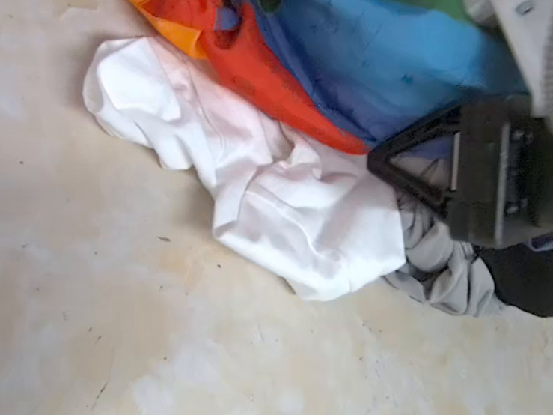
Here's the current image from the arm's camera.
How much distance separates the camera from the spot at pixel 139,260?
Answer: ~9.4 inches.
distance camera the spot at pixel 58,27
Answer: ~10.1 inches.
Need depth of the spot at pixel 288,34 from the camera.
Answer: ~11.2 inches.
